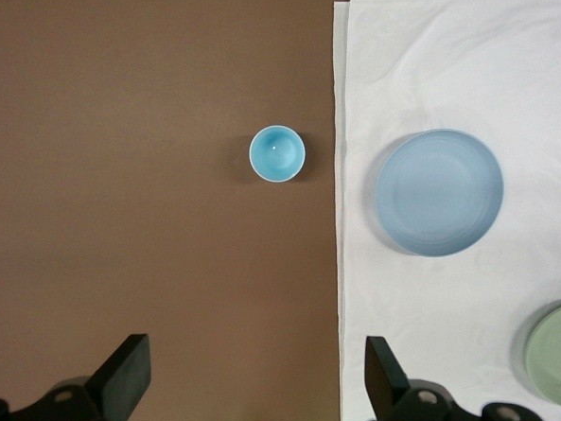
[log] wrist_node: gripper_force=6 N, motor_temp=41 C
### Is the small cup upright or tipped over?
Upright

### Depth of the blue cup located at 277,154 from the viewer (centimetres)?
57.8

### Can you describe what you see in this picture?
A small blue cup sits on a brown surface beside a white cloth holding a blue plate and part of a green round dish, with two black gripper fingers at the bottom edge.

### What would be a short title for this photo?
Tableware on brown and white

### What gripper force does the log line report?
6 N

